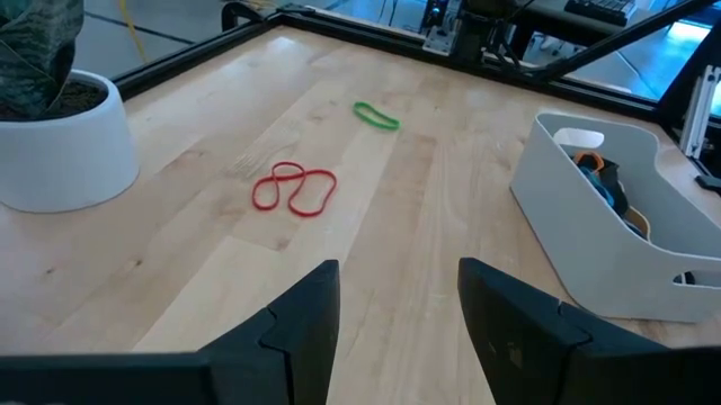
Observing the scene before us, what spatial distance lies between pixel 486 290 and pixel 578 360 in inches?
1.23

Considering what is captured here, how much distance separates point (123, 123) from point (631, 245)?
14.87 inches

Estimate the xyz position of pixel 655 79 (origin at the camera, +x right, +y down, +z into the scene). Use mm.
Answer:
(2392, -1043, 2960)

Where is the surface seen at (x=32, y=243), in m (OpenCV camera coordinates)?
(-0.228, 0.026, 0.248)

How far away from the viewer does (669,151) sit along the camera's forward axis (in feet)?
1.811

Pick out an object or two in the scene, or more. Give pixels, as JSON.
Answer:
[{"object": "red rubber band", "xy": [300, 176]}, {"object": "green rubber band", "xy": [377, 115]}]

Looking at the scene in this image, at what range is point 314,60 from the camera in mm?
583

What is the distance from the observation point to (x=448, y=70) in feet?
2.156

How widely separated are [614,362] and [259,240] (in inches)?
10.32

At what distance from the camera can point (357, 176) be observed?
368 millimetres

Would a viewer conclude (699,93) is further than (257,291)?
Yes

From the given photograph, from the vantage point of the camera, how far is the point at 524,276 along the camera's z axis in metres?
0.302

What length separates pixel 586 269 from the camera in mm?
272

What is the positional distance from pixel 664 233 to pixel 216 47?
0.604 m

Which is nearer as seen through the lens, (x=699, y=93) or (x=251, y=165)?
(x=251, y=165)

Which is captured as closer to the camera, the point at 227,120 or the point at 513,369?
the point at 513,369

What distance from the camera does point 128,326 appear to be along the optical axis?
0.216m

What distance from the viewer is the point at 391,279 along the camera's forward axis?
0.277 m
